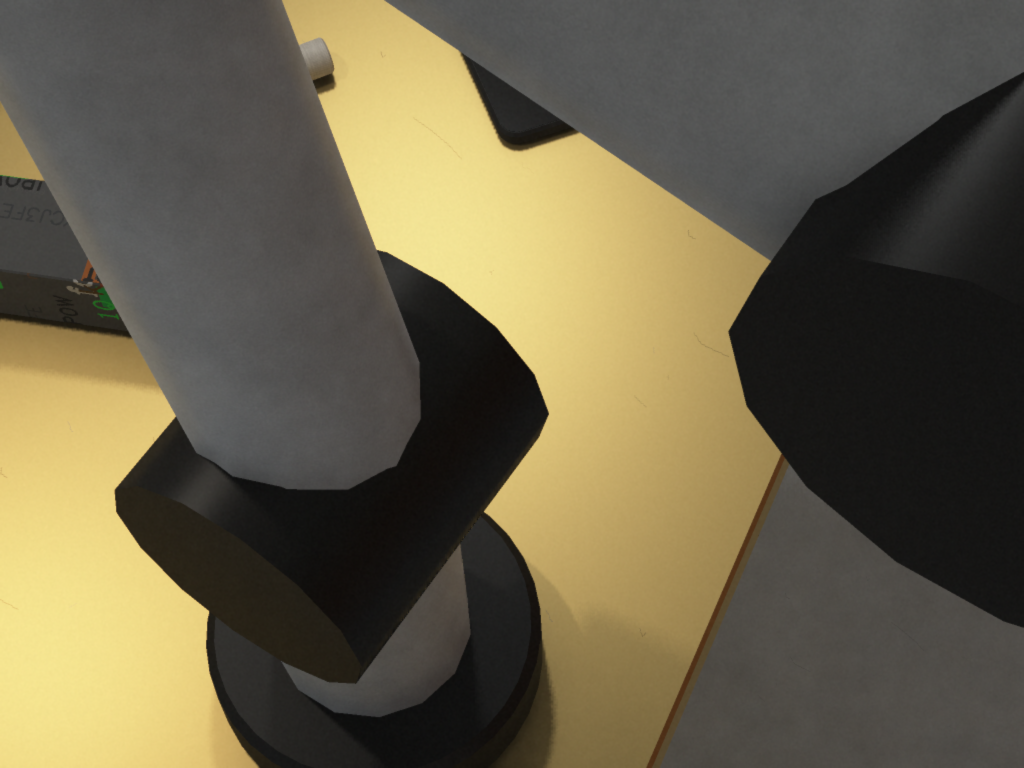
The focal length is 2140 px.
Operator: Which has the larger depth value, the surface at (562, 85) or the surface at (151, 259)?
Robot: For the surface at (562, 85) versus the surface at (151, 259), the deeper object is the surface at (151, 259).
Operator: Which of the surface at (253, 412) and the surface at (1005, 439) is at the greater distance from the camera?
Robot: Of the surface at (253, 412) and the surface at (1005, 439), the one with the larger depth is the surface at (253, 412).
Operator: What depth does the camera see the surface at (746, 591) at?
Robot: In this image, the depth of the surface at (746, 591) is roughly 1750 mm.
Operator: Let me check the distance from the surface at (1005, 439) to the surface at (321, 410).
Robot: As the crow flies, the surface at (1005, 439) to the surface at (321, 410) is 332 mm.
